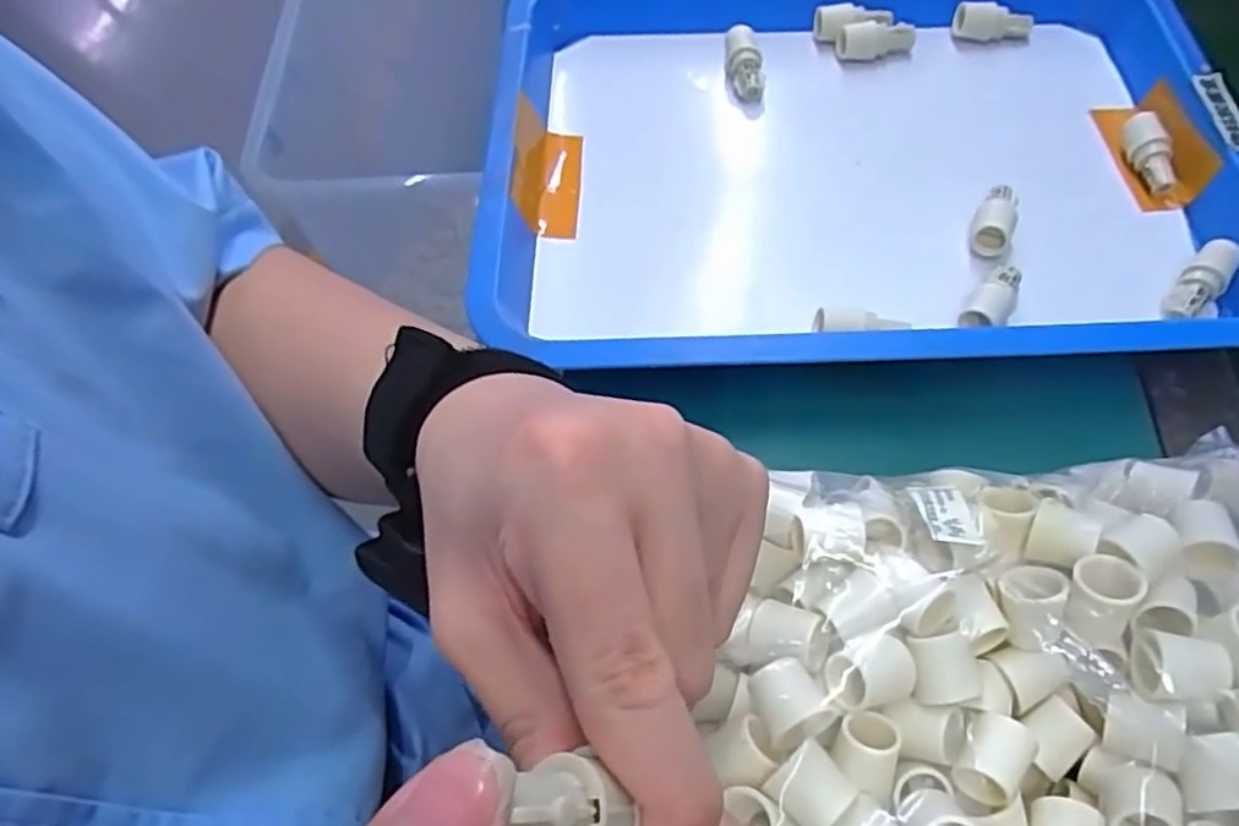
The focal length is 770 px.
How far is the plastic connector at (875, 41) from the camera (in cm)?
51.5
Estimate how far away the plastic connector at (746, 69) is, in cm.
50.7
